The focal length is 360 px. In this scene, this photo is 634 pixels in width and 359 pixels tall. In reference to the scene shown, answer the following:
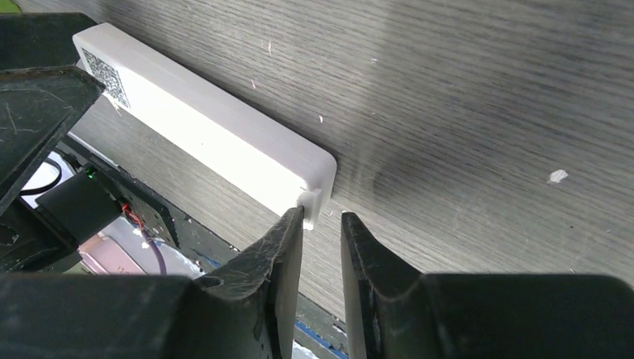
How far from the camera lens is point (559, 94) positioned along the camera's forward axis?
0.083m

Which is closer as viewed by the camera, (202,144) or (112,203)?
(202,144)

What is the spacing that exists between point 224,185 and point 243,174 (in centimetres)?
8.2

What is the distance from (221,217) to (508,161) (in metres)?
0.220

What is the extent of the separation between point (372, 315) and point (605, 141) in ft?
0.237

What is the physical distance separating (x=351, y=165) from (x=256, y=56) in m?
0.057

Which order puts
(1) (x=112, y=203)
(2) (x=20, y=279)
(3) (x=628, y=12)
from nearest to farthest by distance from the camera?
1. (2) (x=20, y=279)
2. (3) (x=628, y=12)
3. (1) (x=112, y=203)

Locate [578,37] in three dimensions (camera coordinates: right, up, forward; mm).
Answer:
(56, 30, 74)

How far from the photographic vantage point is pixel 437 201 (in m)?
0.128

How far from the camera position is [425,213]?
13.6 centimetres

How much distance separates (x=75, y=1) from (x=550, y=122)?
0.239 m

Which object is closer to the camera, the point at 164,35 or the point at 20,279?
the point at 20,279

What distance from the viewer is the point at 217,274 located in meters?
0.081

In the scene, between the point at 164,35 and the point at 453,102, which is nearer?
the point at 453,102

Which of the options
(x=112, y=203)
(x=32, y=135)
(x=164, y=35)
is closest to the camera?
(x=32, y=135)

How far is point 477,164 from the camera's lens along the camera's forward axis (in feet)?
0.355

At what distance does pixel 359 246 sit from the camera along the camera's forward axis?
0.100 m

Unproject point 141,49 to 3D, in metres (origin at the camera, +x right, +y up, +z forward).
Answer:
(-0.084, 0.062, 0.172)

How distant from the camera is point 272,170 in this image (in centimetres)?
14.3

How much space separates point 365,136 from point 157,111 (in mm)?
103

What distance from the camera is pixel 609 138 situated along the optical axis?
0.082 meters

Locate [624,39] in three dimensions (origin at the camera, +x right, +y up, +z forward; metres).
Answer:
(0.062, 0.028, 0.069)

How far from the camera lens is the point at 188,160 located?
245mm
